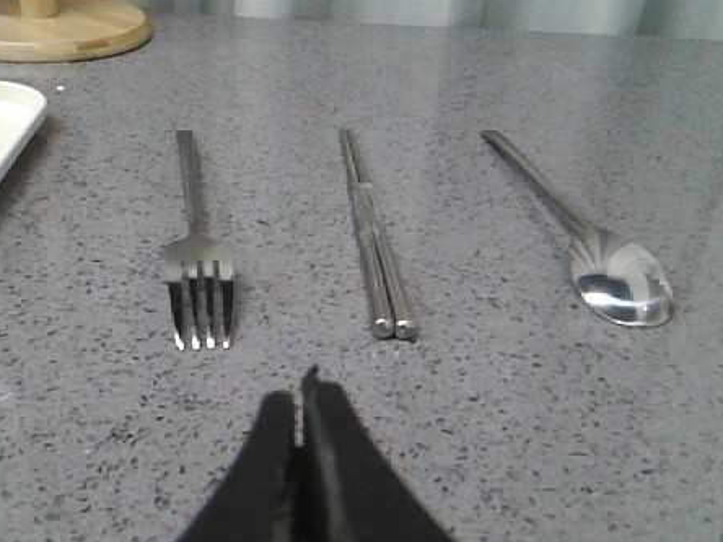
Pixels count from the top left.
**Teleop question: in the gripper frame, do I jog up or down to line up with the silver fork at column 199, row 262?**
down

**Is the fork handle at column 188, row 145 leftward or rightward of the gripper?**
left

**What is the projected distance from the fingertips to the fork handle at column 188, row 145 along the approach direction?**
about 285 millimetres

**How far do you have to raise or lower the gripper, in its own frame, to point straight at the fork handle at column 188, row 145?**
29 millimetres down

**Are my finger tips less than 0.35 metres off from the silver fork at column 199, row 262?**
yes

